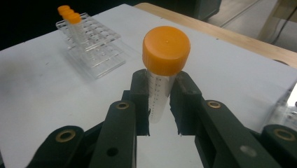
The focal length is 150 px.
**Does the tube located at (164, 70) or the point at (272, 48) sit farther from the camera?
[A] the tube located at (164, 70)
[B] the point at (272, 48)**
[B] the point at (272, 48)

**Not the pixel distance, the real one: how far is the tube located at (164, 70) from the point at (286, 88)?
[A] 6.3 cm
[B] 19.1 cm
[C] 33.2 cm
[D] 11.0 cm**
[C] 33.2 cm

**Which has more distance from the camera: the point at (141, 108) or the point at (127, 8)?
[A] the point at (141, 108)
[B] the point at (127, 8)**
[B] the point at (127, 8)

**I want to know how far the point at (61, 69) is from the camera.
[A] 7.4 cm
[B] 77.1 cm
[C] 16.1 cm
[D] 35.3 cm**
[D] 35.3 cm

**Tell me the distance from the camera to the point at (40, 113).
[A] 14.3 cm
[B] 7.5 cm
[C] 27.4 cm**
[C] 27.4 cm

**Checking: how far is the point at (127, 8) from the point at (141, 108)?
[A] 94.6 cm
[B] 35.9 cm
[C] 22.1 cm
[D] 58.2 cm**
[D] 58.2 cm

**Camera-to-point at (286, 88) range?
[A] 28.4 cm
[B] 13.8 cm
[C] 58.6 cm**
[A] 28.4 cm

